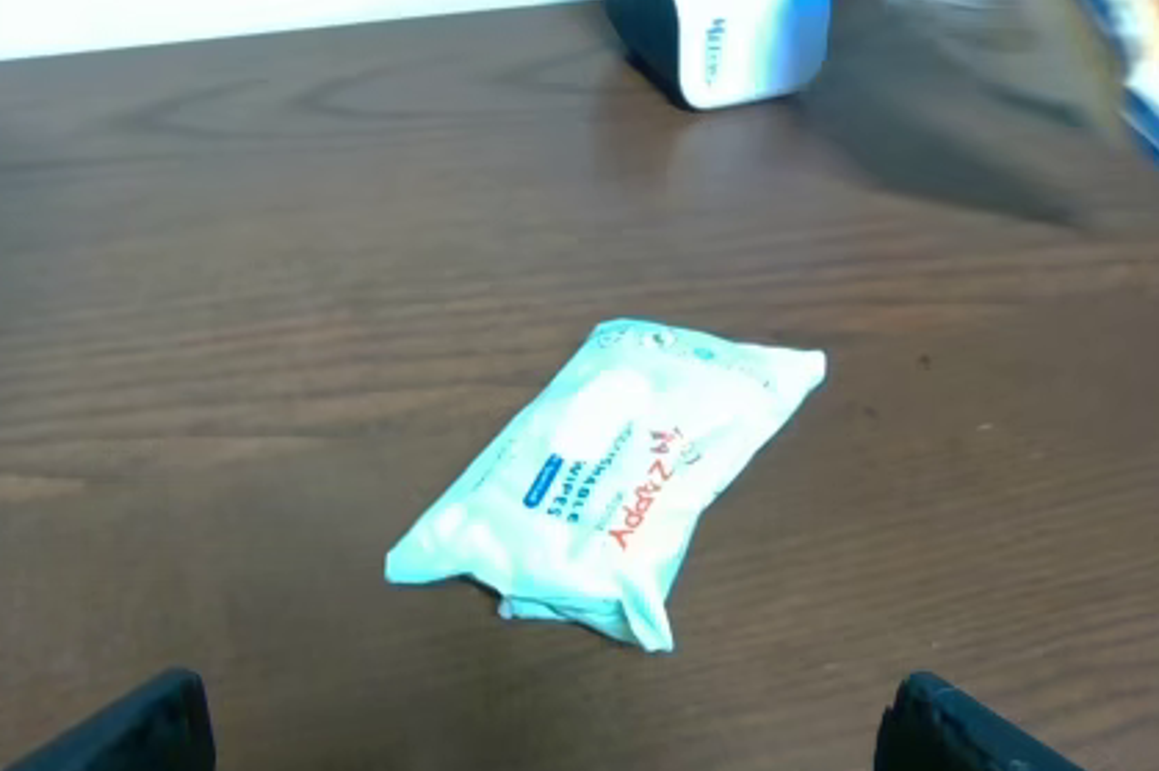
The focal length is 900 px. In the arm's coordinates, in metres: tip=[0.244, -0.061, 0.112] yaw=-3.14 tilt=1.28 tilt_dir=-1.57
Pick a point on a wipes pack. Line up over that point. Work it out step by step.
Wipes pack: at (562, 523)
Going straight down, the gripper lands: below the image
Error right in the image ≈ 0.008 m
Error up in the image ≈ 0.111 m
Image right, in the arm's axes = (cos(yaw), sin(yaw)) = (cos(-3.14), sin(-3.14)) = (-1.000, -0.002)
Image up, in the arm's axes = (-sin(yaw), cos(yaw)) = (0.002, -1.000)
Move = error right · image right + error up · image up = 0.008 · (-1.000, -0.002) + 0.111 · (0.002, -1.000) = (-0.008, -0.111) m
New position = tip + move = (0.244, -0.061) + (-0.008, -0.111) = (0.236, -0.172) m
Distance to move = √((-0.008)² + (-0.111)²) = 0.111 m
Already lined up (within 0.02 m)? 0.111 ≥ 0.02, so no
